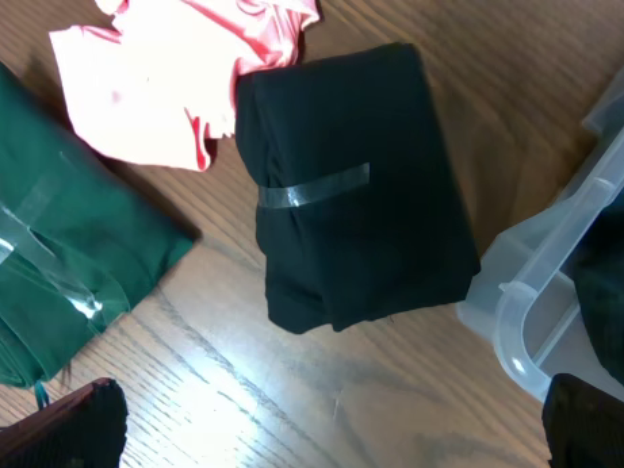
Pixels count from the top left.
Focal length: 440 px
Quick one: depth of the dark cloth at column 368, row 250, in m?
Answer:
Roughly 0.267m.
How far does the TCP still need to travel forward to reach the level of the coral-pink cloth at column 149, row 75, in m?
Answer:
0.239m.
am i left of the dark cloth at column 368, row 250
True or false?
Answer:
true
Measure the sideways offset of the coral-pink cloth at column 149, row 75 from the jaws. [m]
Answer:
0.117m to the left, roughly.
you need to point at the coral-pink cloth at column 149, row 75 - up or down in your camera picture?
Answer:
Move up in the image.
